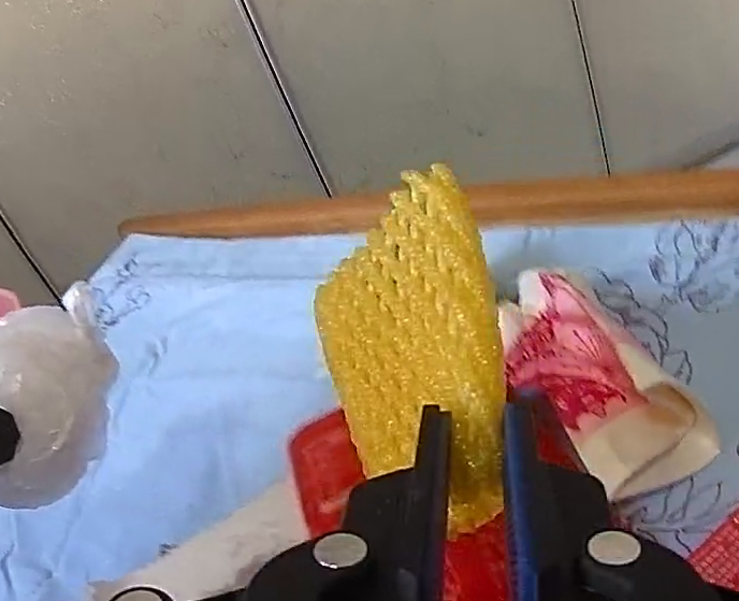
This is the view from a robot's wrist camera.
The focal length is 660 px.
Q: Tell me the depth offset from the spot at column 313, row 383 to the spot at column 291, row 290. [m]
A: 0.051 meters
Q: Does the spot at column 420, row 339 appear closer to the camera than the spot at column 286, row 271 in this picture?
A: yes
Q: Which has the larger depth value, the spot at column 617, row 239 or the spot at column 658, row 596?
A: the spot at column 617, row 239
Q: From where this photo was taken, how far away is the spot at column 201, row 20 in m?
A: 0.692 meters
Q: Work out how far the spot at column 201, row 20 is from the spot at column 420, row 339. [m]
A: 0.670 meters
